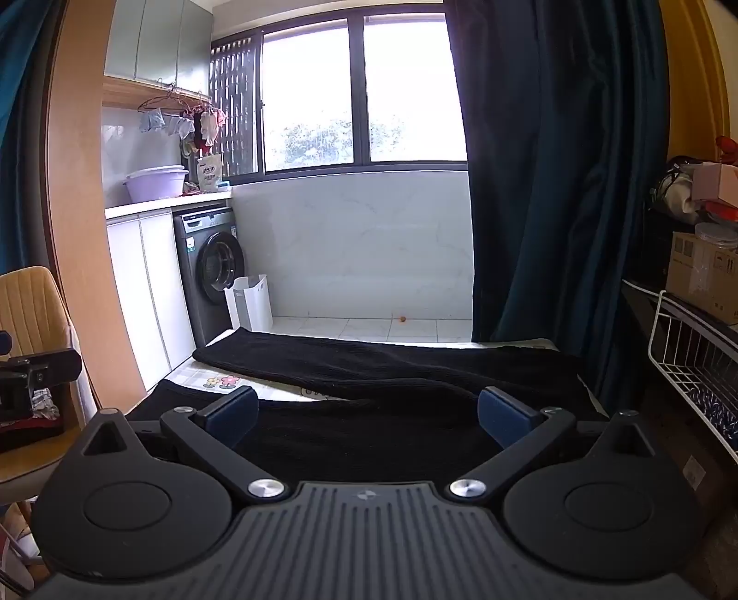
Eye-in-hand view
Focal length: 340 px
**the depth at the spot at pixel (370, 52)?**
1.81 metres

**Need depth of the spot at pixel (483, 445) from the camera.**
0.46 metres

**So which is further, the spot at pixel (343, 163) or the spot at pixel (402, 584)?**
The spot at pixel (343, 163)

